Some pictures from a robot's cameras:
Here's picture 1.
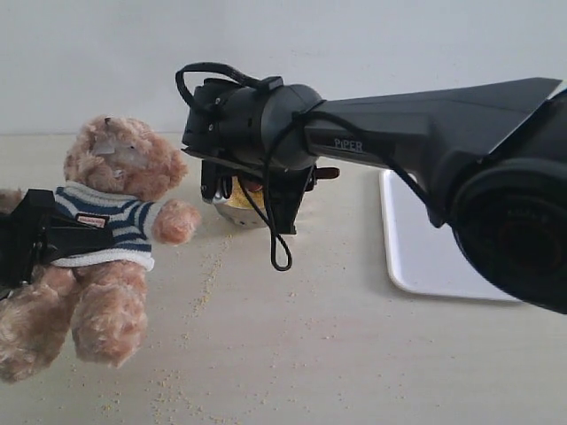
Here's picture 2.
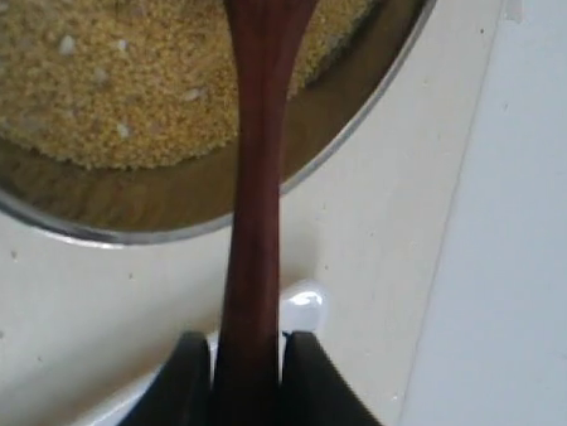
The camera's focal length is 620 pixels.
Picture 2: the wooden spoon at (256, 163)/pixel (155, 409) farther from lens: the wooden spoon at (256, 163)
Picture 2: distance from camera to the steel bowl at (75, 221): 11 cm
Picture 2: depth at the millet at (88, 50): 12 cm
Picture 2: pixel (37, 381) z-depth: 22 cm
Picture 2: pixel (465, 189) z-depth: 41 cm
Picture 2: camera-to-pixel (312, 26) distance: 16 cm
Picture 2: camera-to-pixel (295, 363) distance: 10 cm
